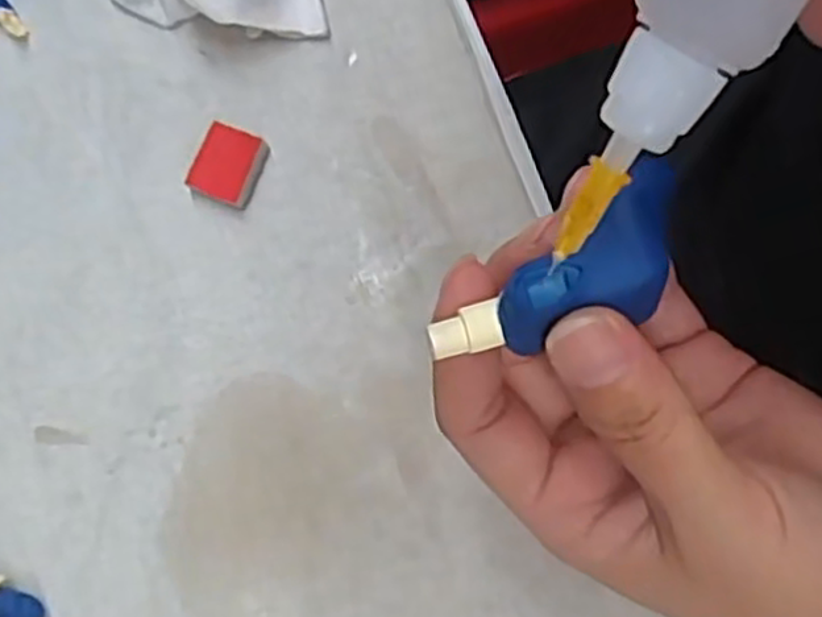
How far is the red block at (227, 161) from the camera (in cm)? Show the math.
Edge pixels: (241, 128), (212, 203)
Actual size ≈ 2.4 cm
Size in pixels = √((241 - 212)² + (203 - 128)²) = 80 px
Focal length ≈ 890 px
Distance = focal length × actual size / size in pixels = 890 × 2.4 / 80 = 26.7 cm
